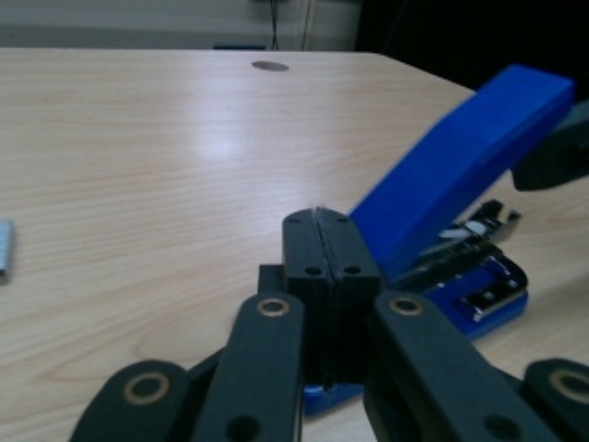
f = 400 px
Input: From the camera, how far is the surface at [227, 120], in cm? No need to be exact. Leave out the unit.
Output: 34
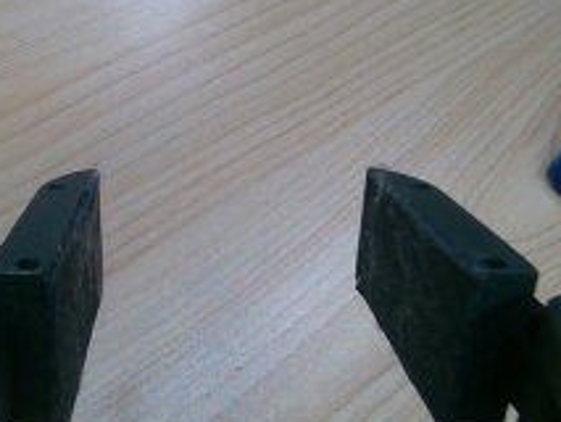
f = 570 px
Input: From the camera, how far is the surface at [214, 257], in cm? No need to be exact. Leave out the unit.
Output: 17
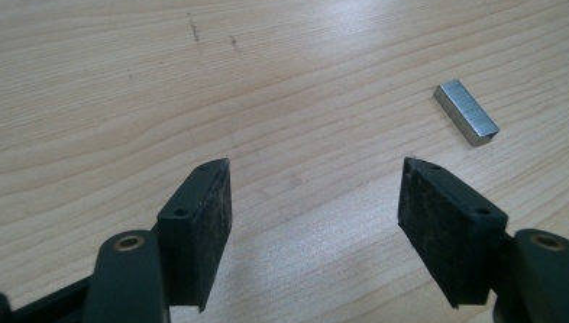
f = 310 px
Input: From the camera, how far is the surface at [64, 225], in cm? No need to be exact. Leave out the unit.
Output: 13
